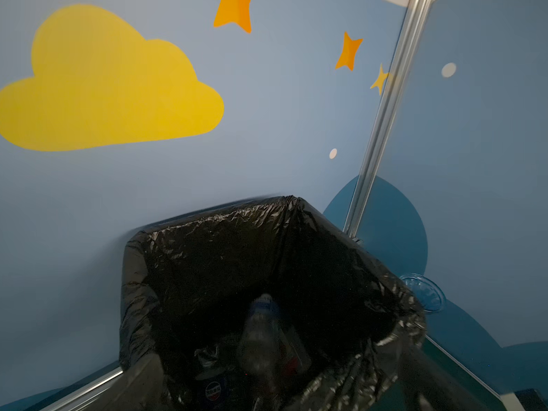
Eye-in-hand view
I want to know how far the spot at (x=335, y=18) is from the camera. 40.5 cm
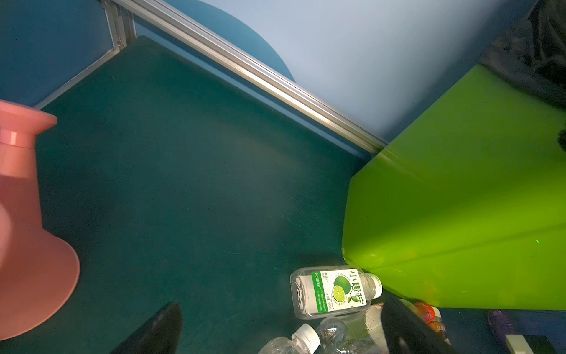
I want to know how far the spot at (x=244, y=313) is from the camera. 27.2 cm
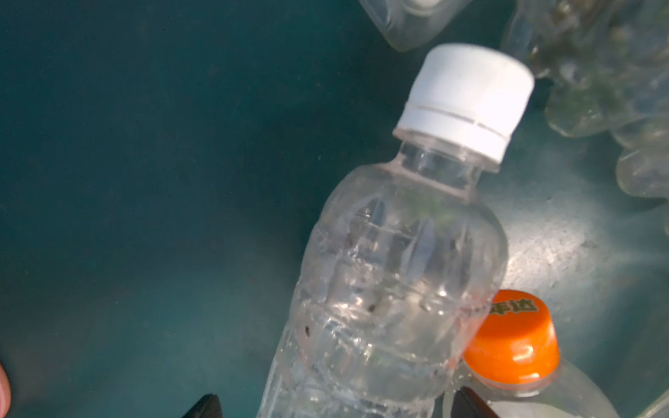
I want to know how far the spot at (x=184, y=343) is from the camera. 15.0 cm
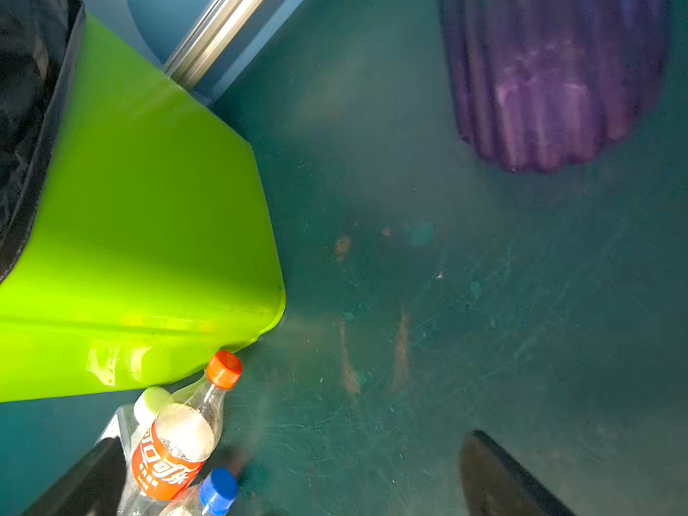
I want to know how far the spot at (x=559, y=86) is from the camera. 18.5 cm
